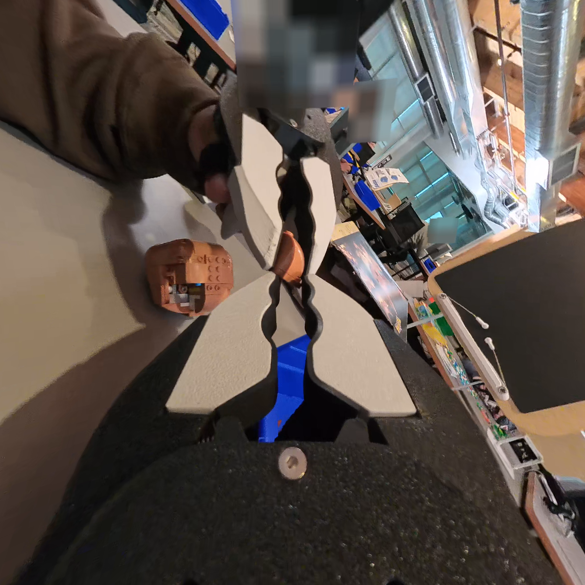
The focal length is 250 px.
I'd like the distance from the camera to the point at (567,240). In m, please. About 0.470 metres.
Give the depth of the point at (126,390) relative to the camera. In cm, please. 6.7 centimetres, roughly.
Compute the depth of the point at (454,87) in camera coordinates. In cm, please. 483.0 centimetres or so.
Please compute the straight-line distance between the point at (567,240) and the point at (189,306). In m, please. Roughly 0.677 metres.
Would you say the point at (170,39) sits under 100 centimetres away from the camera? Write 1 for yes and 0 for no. 0
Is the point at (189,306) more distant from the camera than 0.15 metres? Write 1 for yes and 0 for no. 1
